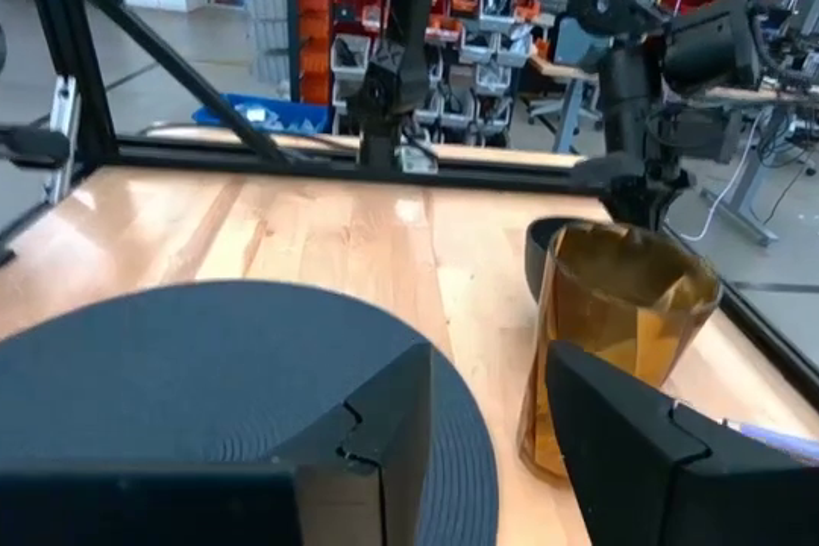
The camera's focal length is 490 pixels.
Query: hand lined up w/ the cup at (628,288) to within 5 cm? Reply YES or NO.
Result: NO
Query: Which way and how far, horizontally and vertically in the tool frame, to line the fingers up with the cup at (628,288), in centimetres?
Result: right: 10; down: 5
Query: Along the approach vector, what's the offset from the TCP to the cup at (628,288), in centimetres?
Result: 18
